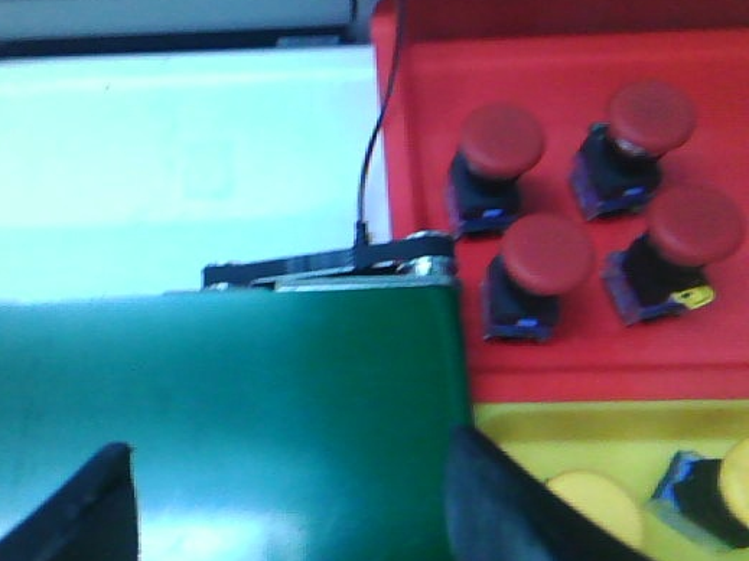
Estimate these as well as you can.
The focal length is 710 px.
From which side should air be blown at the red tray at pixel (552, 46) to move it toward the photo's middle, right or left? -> Right.
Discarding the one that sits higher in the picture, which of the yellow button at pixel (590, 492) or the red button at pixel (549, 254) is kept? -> The yellow button.
